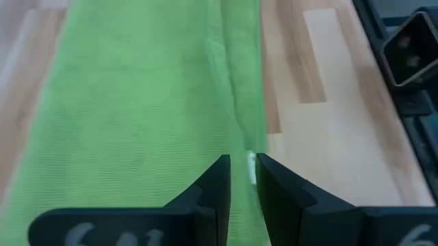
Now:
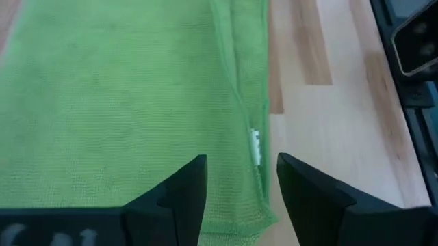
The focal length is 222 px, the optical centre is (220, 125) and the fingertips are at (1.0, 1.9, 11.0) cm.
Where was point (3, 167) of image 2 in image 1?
[39, 198]
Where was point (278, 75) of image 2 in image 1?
[274, 96]
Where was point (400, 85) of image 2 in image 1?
[395, 96]
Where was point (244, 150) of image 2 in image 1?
[241, 171]
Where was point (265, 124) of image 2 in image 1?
[262, 145]
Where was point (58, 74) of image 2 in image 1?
[81, 114]
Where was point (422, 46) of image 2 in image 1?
[408, 58]
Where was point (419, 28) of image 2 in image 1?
[403, 42]
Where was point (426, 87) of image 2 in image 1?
[422, 95]
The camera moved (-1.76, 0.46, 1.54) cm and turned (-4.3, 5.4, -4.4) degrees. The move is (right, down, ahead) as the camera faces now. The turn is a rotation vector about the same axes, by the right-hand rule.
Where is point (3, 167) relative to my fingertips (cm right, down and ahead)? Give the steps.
Same point in image 1: (39, 198)
Lens distortion: small
With the camera's turn undone = (39, 198) rotated by (4.3, -5.4, 4.4) degrees = (1, 170)
Shift in y = 170 - 167 = 3 px, too small to triangulate
Depth: about 14.3 cm
Right of the camera: about -14.1 cm
Down from the camera: about 2.8 cm
From the fingertips = (right, down, depth) - fingertips = (-14.1, 2.8, 14.3) - (1.0, 1.9, 11.0) = (-15.1, 0.9, 3.3) cm
Would the fingertips close on that exact spot? no
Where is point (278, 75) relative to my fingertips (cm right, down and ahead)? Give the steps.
Same point in image 1: (274, 96)
Lens distortion: small
With the camera's turn undone = (274, 96) rotated by (4.3, -5.4, 4.4) degrees = (255, 83)
Shift in x = 255 - 278 = -23 px
Pixels from centre = 255 - 220 = 35 px
Depth = (focal length * move right - pixels from centre * move ahead) / shift = (222 * (-1.76) - 35 * 1.54) / (-23) = (-390.72 - 53.9) / (-23) = -444.62 / (-23) = 19.3 cm
Right of the camera = (x - centre x) * depth / focal length = (278 - 220) * 19.3 / 222 = 5.0 cm
Down from the camera = (y - centre y) * depth / focal length = (75 - 125) * 19.3 / 222 = -4.3 cm
From the fingertips = (right, down, depth) - fingertips = (5.0, -4.3, 19.3) - (1.0, 1.9, 11.0) = (4.0, -6.2, 8.3) cm
Would the fingertips close on that exact spot? no
